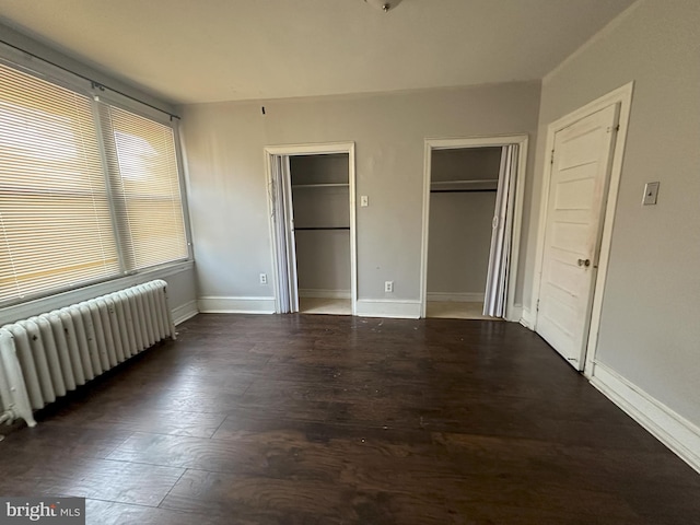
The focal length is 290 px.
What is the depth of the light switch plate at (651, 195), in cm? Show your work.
Edges: (652, 181), (648, 205)
Physical span ≈ 14.7 cm
Span in pixels = √((652 - 648)² + (205 - 181)²) = 24 px
Depth = focal length × physical span / span in pixels = 290 × 14.7 / 24 = 177.6 cm
